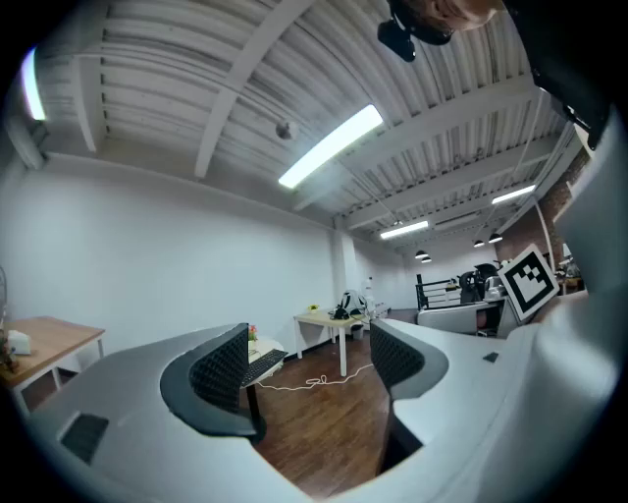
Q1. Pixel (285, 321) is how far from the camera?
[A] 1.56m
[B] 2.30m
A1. B

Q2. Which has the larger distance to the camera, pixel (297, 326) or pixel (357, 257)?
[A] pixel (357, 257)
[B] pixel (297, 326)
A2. A

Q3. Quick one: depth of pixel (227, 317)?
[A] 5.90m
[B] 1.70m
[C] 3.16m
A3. B

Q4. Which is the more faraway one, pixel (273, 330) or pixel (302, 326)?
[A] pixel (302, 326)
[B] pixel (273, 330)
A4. A

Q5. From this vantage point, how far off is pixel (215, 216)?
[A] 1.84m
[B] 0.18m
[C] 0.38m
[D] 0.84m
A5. A

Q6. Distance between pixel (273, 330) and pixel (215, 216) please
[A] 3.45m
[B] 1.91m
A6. B

